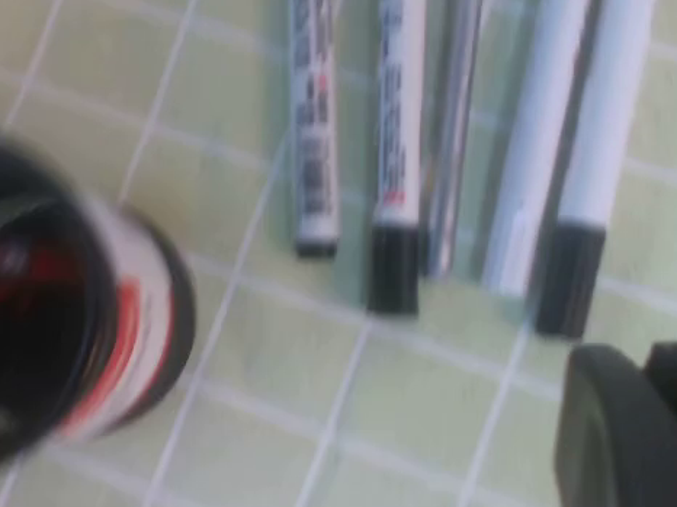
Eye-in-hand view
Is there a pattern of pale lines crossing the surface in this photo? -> Yes, pale lines cross the surface in a grid.
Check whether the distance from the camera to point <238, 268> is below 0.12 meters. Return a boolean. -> False
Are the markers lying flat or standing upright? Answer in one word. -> Flat
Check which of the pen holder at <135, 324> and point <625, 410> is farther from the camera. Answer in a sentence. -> The pen holder at <135, 324> sits farther back.
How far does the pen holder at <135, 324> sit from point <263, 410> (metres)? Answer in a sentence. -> It comes to 0.074 meters.
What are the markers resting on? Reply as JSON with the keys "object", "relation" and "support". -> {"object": "markers", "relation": "on", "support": "green surface with a grid of pale lines"}
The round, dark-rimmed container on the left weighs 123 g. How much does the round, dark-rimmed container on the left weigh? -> 123 g
